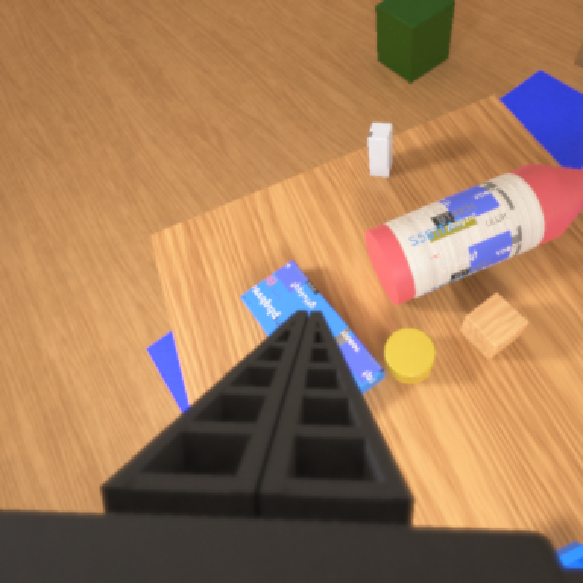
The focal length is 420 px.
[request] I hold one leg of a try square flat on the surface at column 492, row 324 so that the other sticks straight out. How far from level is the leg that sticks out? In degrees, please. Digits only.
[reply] 90
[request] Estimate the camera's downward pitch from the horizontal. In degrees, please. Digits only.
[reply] 61
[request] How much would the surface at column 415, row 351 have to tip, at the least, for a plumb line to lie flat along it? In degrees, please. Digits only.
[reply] 90
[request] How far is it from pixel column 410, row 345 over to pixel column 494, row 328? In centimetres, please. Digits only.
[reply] 6.4
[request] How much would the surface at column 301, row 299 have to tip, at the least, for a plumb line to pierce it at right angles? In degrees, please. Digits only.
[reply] 0
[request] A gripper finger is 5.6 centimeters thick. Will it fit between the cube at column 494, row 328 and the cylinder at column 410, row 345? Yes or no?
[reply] No.
